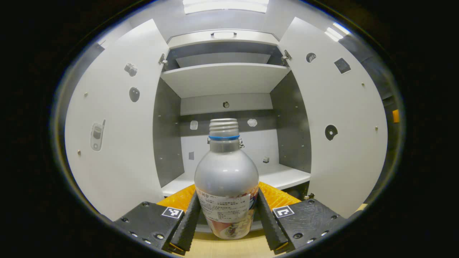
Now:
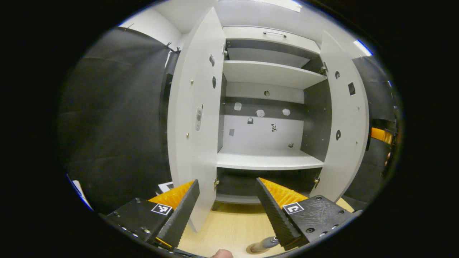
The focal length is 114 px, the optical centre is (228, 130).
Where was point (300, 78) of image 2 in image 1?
[259, 77]
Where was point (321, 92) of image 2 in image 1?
[288, 88]
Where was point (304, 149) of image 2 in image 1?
[284, 162]
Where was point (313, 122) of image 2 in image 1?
[287, 128]
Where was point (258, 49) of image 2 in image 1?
[208, 57]
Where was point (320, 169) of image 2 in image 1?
[308, 183]
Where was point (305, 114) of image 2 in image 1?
[276, 120]
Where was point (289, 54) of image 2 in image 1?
[245, 54]
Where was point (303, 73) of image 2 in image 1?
[260, 69]
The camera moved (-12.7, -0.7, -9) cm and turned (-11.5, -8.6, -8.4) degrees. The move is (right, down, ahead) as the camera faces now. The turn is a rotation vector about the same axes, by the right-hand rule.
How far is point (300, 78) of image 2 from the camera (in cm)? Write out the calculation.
In image 1: (259, 77)
Lens distortion: too large to triangulate
Estimated depth ≈ 43.2 cm
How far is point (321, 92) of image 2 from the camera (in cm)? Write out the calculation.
In image 1: (288, 88)
Lens distortion: too large to triangulate
Estimated depth ≈ 39.8 cm
